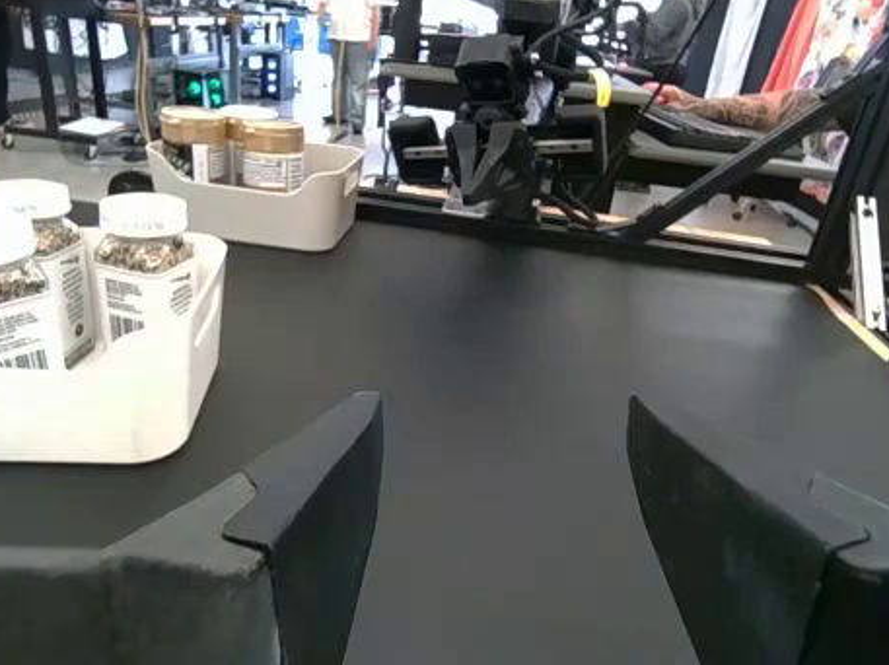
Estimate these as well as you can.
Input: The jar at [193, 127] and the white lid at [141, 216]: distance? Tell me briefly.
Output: Somewhere around 28.9 cm.
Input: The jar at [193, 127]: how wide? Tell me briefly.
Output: Probably around 6.0 cm.
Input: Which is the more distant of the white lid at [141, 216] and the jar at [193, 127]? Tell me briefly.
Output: The jar is further.
